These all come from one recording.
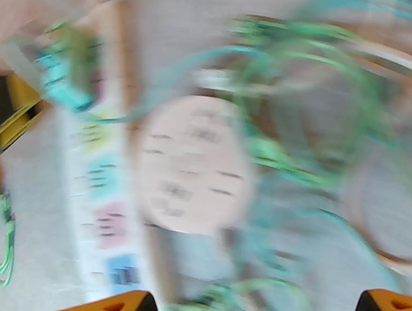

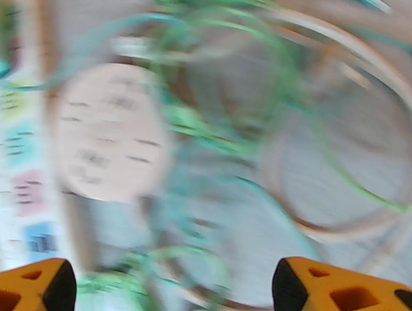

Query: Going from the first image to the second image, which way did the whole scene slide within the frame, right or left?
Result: left
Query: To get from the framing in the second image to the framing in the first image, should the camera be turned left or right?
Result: left
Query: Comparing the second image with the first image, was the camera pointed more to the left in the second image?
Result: no
